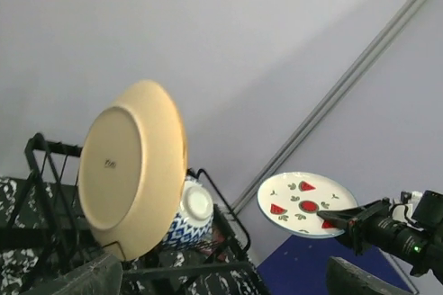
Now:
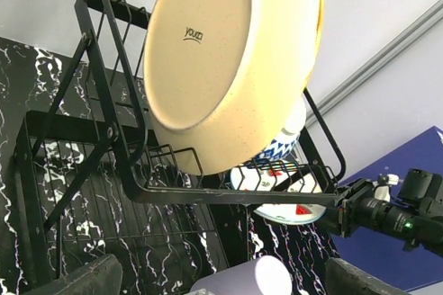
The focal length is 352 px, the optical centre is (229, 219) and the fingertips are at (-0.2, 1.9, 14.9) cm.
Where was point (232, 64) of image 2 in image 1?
[135, 181]
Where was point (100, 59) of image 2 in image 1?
[43, 187]
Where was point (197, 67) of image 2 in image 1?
[114, 184]
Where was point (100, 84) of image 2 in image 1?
[45, 205]
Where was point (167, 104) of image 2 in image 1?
[97, 211]
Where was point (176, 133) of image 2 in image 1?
[105, 232]
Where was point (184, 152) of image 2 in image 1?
[111, 245]
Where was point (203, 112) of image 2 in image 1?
[121, 215]
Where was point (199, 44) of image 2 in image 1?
[114, 170]
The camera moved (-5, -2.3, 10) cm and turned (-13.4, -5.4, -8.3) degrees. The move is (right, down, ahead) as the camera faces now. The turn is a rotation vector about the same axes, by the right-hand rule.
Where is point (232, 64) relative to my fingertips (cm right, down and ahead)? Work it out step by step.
Match in image 1: (135, 181)
Lens distortion: small
With the camera's turn undone = (135, 181) rotated by (13.4, 5.4, 8.3) degrees = (178, 84)
Shift in x = 178 − 232 = -54 px
Pixels from centre = 178 − 229 = -51 px
Depth = (focal length × move right − pixels from centre × move ahead) ÷ shift = (352 × (-5) − (-51) × 10) ÷ (-54) = (-1760 − (-510)) ÷ (-54) = -1250 ÷ (-54) = 23.1 cm
Right of the camera = (x − centre x) × depth ÷ focal length = (232 − 229) × 23.1 ÷ 352 = 0.2 cm
Down from the camera = (y − centre y) × depth ÷ focal length = (64 − 219) × 23.1 ÷ 352 = -10.2 cm
Offset = (right, down, depth) − fingertips = (0.2, -10.2, 23.1) − (-0.2, 1.9, 14.9) = (0.4, -12.1, 8.2) cm
If I closed now, would that point be between the fingertips? no
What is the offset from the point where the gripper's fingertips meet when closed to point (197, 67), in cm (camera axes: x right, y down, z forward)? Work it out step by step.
Match in image 1: (114, 184)
Lens distortion: small
With the camera's turn undone = (114, 184) rotated by (13.4, 5.4, 8.3) degrees = (157, 85)
Shift in x = 157 − 197 = -40 px
Pixels from centre = 157 − 229 = -72 px
Depth = (focal length × move right − pixels from centre × move ahead) ÷ shift = (352 × (-5) − (-72) × 10) ÷ (-40) = (-1760 − (-720)) ÷ (-40) = -1040 ÷ (-40) = 26.0 cm
Right of the camera = (x − centre x) × depth ÷ focal length = (197 − 229) × 26.0 ÷ 352 = -2.4 cm
Down from the camera = (y − centre y) × depth ÷ focal length = (67 − 219) × 26.0 ÷ 352 = -11.2 cm
Offset = (right, down, depth) − fingertips = (-2.4, -11.2, 26.0) − (-0.2, 1.9, 14.9) = (-2.2, -13.1, 11.1) cm
If I closed now, would that point be between the fingertips? no
